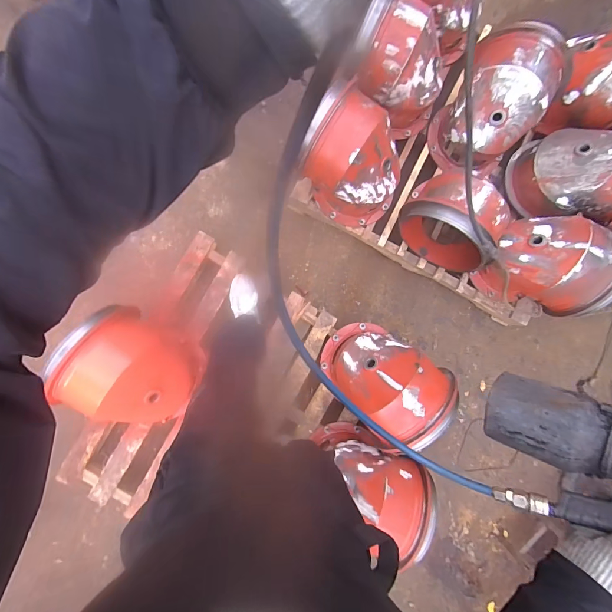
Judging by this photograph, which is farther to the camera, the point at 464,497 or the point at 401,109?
the point at 464,497

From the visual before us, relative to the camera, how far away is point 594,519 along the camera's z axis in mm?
369

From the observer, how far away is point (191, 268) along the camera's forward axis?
4.281ft

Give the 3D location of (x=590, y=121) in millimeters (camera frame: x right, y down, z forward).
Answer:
(1051, -683, 1255)

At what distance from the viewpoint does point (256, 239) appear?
1539mm

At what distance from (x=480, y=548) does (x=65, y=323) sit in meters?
1.956

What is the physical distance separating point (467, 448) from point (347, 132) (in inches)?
55.65

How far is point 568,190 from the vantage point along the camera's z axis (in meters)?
1.207

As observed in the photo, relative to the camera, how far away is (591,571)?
34.2 centimetres

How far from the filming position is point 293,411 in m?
1.319

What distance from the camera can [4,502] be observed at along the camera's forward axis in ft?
0.489

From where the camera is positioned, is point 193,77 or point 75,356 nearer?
point 193,77

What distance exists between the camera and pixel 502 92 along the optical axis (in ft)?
3.749

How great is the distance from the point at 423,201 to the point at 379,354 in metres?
0.519

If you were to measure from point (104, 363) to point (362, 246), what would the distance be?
40.27 inches

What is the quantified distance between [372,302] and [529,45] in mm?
1021

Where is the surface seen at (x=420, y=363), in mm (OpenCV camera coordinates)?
(361, 181, 1069)

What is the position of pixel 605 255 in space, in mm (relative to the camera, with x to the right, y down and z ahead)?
(942, -160, 1067)

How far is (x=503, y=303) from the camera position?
1384mm

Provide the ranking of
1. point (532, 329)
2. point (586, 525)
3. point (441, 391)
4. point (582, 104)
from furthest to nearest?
point (532, 329)
point (582, 104)
point (441, 391)
point (586, 525)

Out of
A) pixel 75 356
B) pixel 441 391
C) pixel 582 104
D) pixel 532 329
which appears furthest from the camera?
pixel 532 329

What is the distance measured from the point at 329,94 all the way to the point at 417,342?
1022 millimetres

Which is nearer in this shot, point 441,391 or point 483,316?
point 441,391
